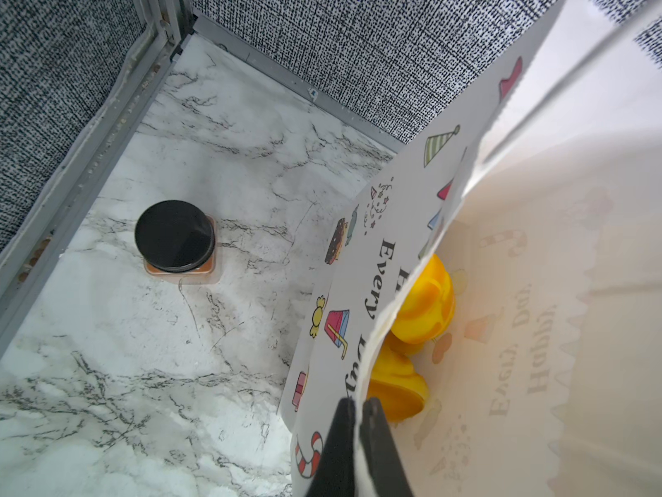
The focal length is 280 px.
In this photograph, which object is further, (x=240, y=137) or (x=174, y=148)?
(x=240, y=137)

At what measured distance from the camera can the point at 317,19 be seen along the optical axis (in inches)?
12.32

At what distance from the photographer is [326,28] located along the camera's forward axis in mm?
318

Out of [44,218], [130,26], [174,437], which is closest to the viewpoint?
[174,437]

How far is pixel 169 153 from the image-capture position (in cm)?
29.0

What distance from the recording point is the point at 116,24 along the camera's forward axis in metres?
0.315

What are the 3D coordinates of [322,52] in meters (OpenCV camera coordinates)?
(-0.008, -0.222, 0.341)

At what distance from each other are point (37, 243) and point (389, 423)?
355 millimetres

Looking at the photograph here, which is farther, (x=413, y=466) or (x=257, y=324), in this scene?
(x=257, y=324)

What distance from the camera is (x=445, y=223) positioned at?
79mm

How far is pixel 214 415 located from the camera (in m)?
0.261

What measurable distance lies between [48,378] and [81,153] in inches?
8.25

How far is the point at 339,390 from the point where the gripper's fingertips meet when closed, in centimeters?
2.5

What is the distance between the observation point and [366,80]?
13.89 inches

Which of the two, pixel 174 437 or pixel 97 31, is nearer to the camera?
pixel 174 437

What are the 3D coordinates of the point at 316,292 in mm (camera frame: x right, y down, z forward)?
(-12, 40, 268)

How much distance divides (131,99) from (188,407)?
0.310 m

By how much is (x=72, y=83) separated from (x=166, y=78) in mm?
83

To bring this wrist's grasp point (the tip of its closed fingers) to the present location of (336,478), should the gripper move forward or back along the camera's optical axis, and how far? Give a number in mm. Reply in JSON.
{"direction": "back", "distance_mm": 33}

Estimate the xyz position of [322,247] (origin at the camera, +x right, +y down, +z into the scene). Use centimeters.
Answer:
(-0.8, -0.1, 32.2)

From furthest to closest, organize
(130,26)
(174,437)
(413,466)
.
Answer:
(130,26) > (174,437) > (413,466)

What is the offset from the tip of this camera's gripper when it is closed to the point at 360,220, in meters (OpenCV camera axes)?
(0.014, -0.069, 0.091)

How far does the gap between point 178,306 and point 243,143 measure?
17.2 centimetres

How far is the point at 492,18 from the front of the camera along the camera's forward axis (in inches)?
10.22

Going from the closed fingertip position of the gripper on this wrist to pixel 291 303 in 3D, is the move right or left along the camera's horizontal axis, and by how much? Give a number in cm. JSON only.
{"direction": "left", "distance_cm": 4.8}

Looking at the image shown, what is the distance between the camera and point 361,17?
29.8cm

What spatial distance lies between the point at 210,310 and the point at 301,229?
119mm
